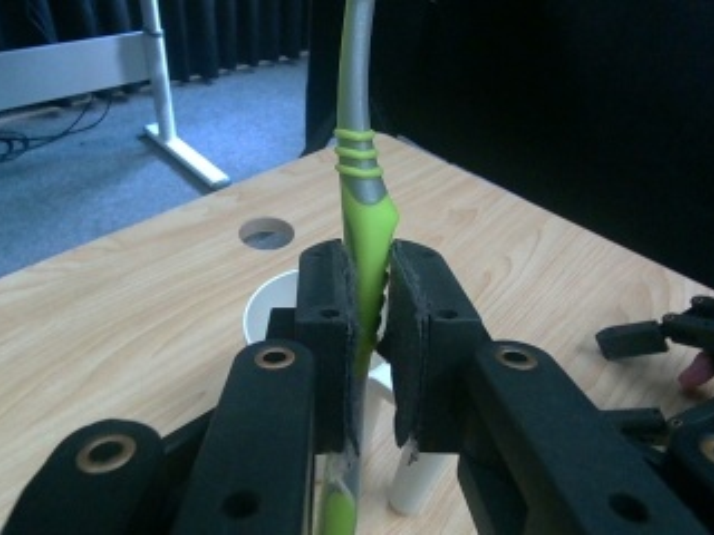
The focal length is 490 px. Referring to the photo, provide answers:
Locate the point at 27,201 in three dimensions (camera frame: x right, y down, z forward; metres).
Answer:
(-1.013, -0.203, 1.411)

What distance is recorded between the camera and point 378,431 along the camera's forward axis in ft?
0.985

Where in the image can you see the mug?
[264, 306]

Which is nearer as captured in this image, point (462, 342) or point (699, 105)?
point (462, 342)

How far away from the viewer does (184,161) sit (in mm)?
1601

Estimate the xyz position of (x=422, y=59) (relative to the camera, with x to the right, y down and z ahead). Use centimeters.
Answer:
(18.0, -58.0, 136.0)

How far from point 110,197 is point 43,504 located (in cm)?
163.0

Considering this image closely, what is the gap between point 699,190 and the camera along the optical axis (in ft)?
3.559

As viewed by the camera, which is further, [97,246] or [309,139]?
[309,139]

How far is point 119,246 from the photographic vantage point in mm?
399

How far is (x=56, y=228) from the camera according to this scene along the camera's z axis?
133.4 cm

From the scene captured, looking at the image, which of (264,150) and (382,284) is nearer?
(382,284)

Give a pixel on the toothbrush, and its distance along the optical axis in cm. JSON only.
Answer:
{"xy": [362, 195], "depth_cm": 10.0}

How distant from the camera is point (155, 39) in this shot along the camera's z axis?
1461 mm

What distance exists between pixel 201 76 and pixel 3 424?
7.506ft

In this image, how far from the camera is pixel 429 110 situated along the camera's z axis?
55.69 inches

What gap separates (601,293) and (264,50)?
2419 millimetres

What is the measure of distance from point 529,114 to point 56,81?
4.475 ft

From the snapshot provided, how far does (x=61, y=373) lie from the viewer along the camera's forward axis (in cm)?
29.9
